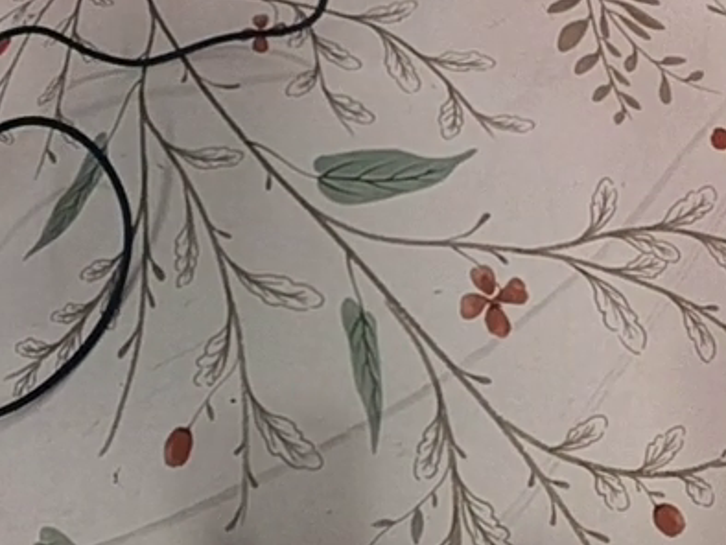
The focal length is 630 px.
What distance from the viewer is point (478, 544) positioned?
10.9cm

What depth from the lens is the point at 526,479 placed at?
0.113m

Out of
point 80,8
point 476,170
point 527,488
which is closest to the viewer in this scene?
point 527,488

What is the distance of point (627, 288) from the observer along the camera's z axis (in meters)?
0.125

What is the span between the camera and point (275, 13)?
0.152 metres

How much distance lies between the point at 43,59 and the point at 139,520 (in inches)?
4.89

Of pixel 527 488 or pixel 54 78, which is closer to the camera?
pixel 527 488

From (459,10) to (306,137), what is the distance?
54mm

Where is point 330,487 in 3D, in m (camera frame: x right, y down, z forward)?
(-0.005, 0.040, 0.113)

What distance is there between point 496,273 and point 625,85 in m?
0.062

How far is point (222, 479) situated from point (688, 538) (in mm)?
94

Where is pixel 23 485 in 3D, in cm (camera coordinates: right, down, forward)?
(-7.0, 4.5, 11.3)

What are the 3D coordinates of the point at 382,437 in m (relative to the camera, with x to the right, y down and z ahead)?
(0.004, 0.031, 0.116)

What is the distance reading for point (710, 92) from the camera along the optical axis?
0.142 metres

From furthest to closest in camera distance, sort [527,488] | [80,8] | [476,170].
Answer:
[80,8] > [476,170] > [527,488]

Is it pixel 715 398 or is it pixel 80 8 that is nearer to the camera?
pixel 715 398

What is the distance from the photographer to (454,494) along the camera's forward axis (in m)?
0.112

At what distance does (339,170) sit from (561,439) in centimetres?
7.3

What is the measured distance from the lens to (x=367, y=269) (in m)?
0.128

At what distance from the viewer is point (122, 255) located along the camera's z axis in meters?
0.130

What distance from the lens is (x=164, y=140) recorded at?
140 mm

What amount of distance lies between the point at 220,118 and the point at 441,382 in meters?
0.078
